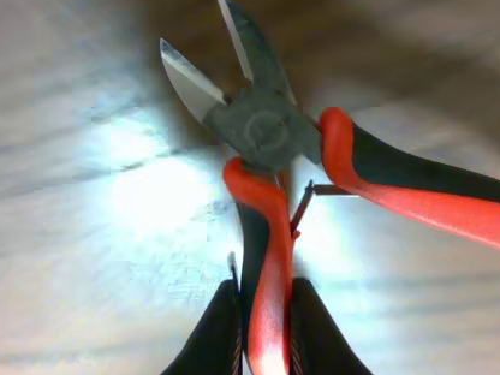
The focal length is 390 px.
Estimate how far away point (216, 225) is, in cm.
10.8
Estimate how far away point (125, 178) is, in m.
0.099
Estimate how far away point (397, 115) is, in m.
0.092
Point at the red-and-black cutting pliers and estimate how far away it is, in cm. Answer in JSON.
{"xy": [460, 201], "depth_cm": 8.2}
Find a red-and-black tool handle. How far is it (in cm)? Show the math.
Pixel: (260, 198)
Endpoints: (242, 273), (291, 268)
Apparent span = √((291 − 242)² + (273 − 268)²) = 49 px
Real span ≈ 1.1 cm
Depth = focal length × real span / apparent span = 390 × 1.1 / 49 = 8.8 cm
